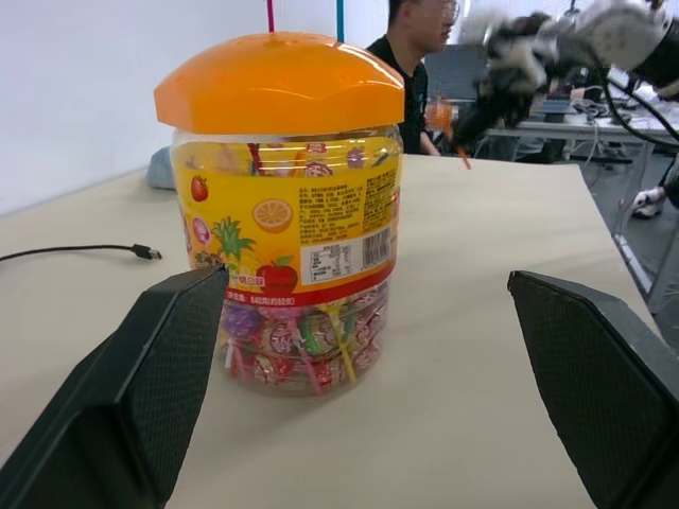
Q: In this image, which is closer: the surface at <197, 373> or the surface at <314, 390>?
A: The surface at <197, 373>.
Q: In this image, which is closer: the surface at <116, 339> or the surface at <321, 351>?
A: The surface at <116, 339>.
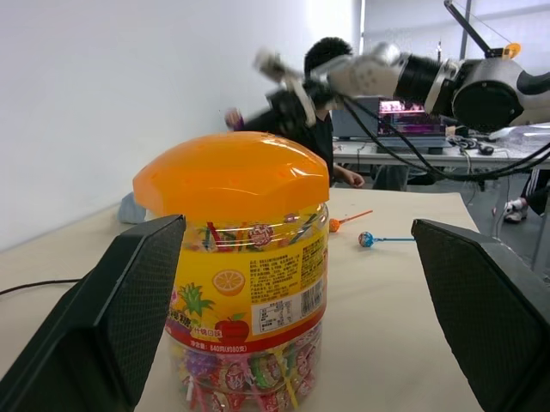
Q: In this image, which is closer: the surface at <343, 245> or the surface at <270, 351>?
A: The surface at <270, 351>.
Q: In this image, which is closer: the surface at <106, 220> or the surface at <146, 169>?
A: The surface at <146, 169>.
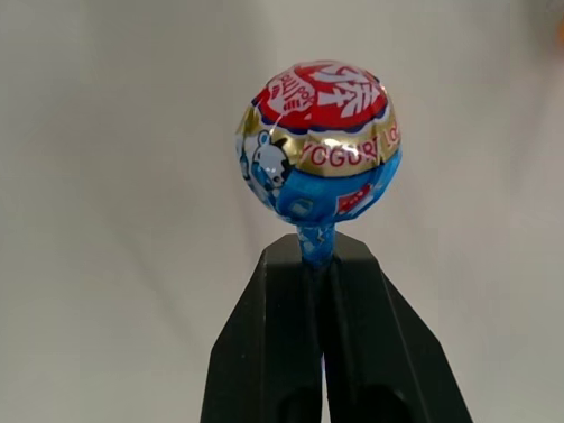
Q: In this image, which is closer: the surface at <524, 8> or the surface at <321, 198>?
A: The surface at <321, 198>.
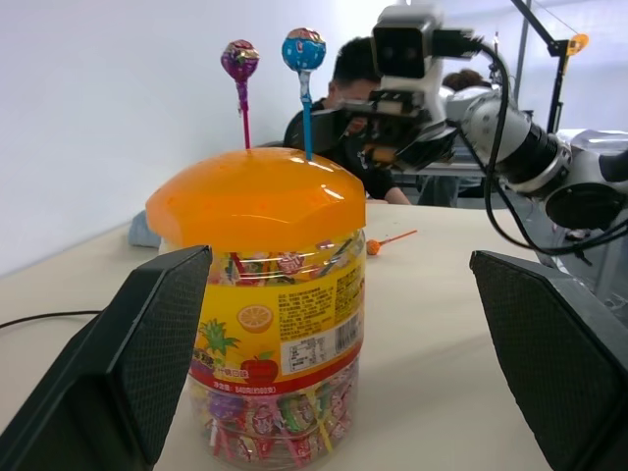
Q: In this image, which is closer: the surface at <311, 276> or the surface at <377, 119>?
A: The surface at <311, 276>.
